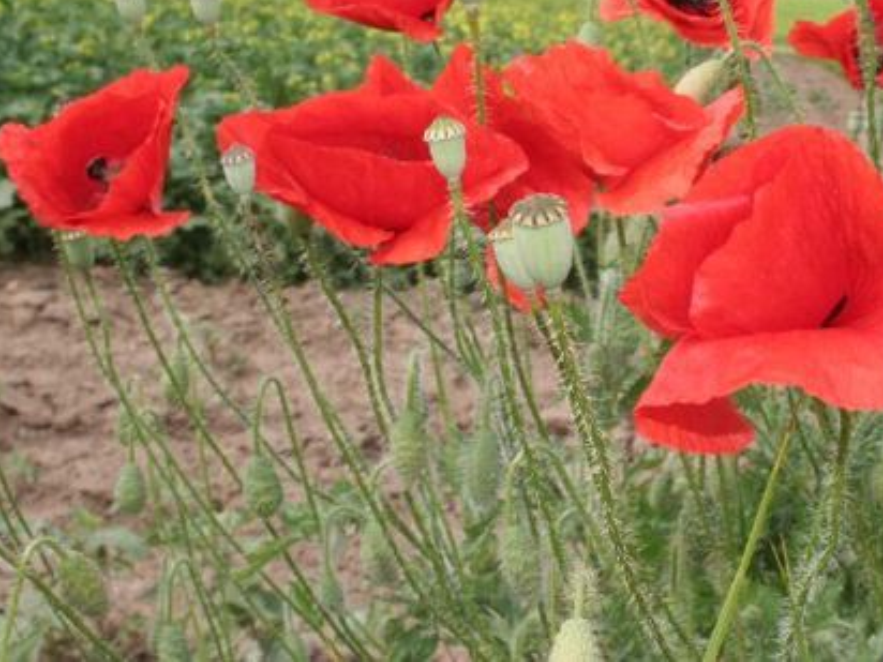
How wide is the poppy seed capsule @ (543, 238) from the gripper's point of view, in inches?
0.5 in
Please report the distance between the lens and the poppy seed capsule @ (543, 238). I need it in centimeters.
45.2 cm
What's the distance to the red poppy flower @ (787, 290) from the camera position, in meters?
0.471 m
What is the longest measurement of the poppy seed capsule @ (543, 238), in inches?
0.7 in
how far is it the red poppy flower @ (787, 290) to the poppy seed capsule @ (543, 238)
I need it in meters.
0.055 m
